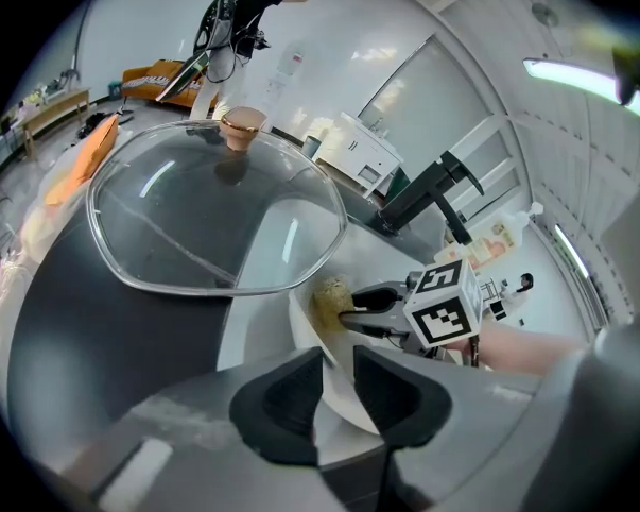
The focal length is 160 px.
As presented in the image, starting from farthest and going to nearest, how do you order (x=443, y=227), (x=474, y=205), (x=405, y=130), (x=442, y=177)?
(x=474, y=205)
(x=405, y=130)
(x=443, y=227)
(x=442, y=177)

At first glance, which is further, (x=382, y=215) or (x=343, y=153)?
(x=343, y=153)

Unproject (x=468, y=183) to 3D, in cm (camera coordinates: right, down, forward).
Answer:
(271.3, -139.7, 213.7)

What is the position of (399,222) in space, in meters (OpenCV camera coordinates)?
(0.154, -0.067, 0.288)

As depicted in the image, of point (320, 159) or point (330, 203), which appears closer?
point (330, 203)

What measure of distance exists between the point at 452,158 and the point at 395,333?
0.915 feet

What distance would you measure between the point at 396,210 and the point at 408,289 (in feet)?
0.51

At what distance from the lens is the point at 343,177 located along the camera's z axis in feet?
7.16

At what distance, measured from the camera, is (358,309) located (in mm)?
276

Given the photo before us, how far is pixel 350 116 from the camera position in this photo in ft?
5.73

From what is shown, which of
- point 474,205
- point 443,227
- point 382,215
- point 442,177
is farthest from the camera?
point 474,205

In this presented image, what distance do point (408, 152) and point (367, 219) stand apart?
2665mm

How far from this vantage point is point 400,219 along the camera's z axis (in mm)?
281

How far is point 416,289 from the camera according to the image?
15.7 cm

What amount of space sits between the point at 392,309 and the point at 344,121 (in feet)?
6.72

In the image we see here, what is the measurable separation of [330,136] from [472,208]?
321.1 cm

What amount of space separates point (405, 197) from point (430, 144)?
2.73m

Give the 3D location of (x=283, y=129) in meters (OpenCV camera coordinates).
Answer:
(-0.537, -1.823, 1.958)

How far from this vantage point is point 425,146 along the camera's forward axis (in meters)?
1.90

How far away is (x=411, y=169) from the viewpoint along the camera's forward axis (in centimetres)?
223.8

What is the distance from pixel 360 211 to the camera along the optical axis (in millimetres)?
280

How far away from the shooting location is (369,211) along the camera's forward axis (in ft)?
0.98

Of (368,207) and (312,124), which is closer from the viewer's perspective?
(368,207)
